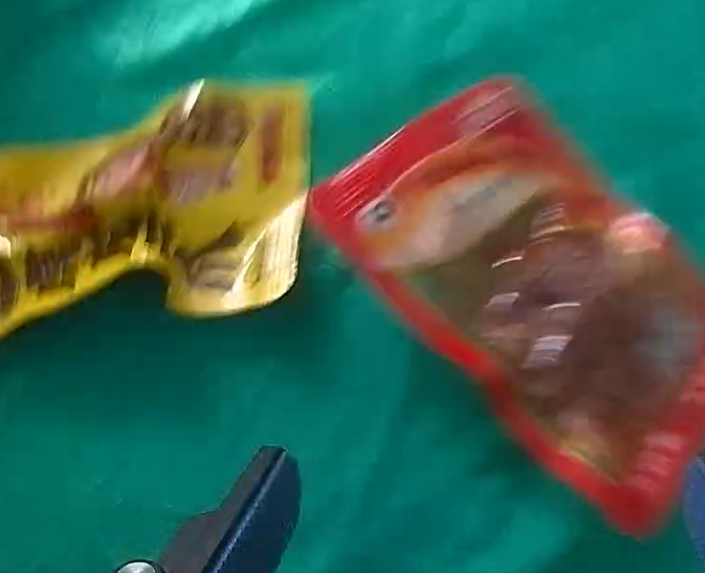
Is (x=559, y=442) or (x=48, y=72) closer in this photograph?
(x=559, y=442)

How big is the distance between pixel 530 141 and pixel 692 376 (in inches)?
3.31

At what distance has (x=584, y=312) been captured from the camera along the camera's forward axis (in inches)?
5.85

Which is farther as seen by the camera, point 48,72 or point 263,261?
point 48,72

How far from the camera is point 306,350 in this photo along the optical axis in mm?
162

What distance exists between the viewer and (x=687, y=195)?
171 mm

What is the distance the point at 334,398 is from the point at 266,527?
0.191 feet

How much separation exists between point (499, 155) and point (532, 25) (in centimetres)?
6.6

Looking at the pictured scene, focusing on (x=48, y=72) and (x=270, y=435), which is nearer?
(x=270, y=435)

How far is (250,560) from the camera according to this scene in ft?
0.307

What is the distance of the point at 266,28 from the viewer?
0.195m

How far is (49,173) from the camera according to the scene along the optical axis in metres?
0.170

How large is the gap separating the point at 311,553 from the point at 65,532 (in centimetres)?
7.5

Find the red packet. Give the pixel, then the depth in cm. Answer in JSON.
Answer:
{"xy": [545, 288], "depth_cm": 15.1}

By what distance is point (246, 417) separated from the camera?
15.7 centimetres

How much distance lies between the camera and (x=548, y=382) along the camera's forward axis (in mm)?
144

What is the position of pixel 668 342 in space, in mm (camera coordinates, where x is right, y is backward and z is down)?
(86, -146, 16)

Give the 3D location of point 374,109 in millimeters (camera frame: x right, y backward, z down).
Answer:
(6, -183, -56)
